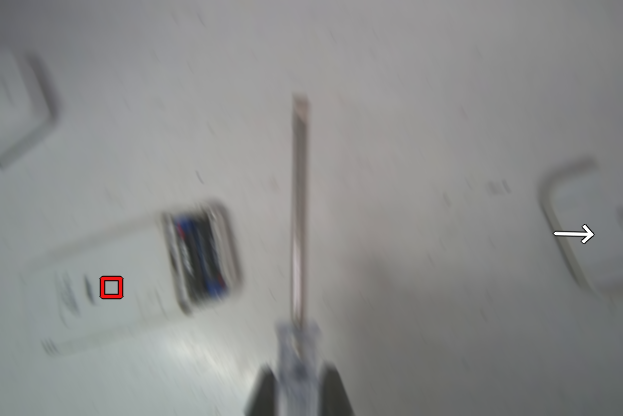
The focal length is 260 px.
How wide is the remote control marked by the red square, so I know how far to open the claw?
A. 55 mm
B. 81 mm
A
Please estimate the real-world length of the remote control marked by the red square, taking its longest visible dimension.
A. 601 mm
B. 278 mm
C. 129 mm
C
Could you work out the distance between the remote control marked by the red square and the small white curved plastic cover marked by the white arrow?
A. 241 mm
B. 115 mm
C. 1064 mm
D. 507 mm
A
